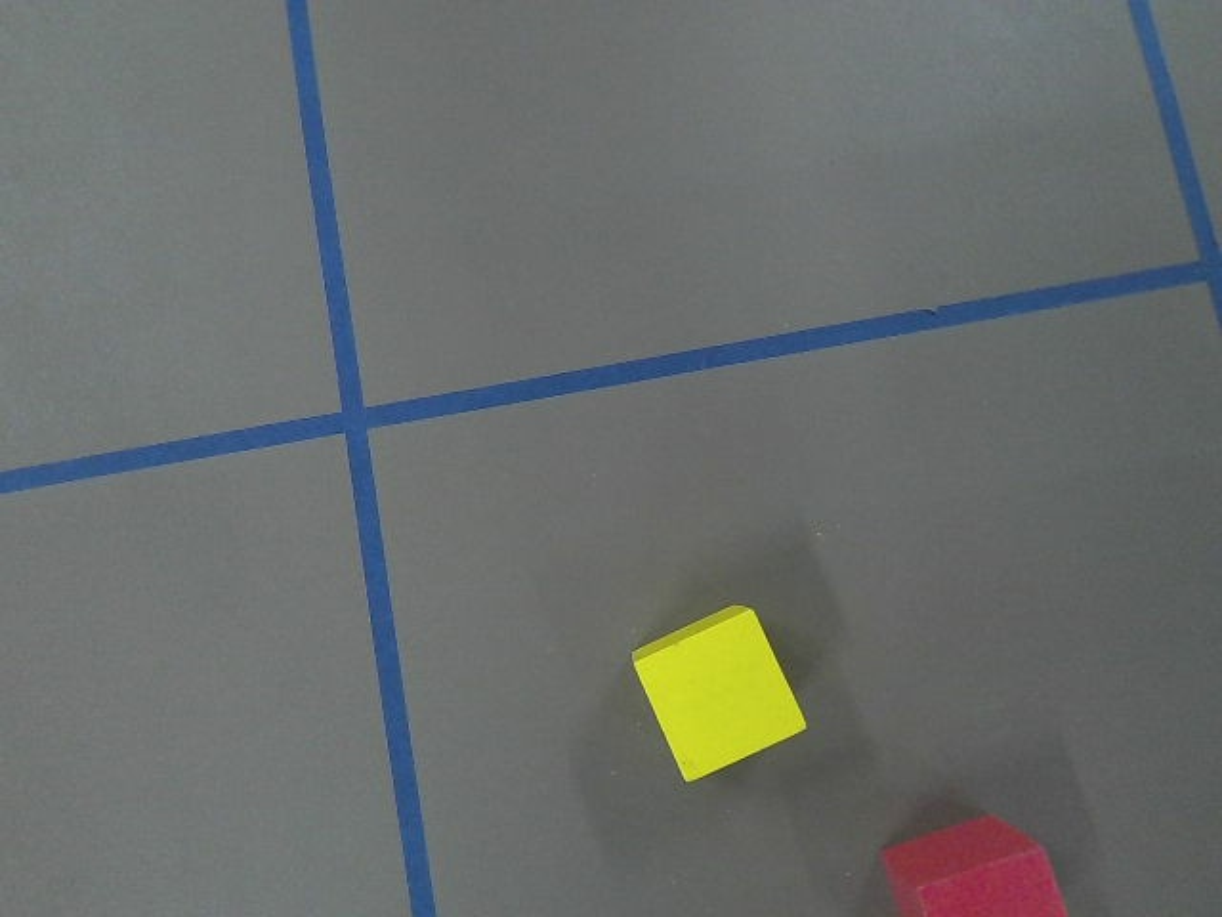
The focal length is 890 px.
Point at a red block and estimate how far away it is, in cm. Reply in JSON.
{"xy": [978, 868], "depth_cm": 33.4}
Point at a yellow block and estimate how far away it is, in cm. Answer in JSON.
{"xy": [715, 682], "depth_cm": 33.7}
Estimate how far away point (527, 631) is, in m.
0.39
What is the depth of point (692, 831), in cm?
37.7
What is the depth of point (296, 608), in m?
0.39
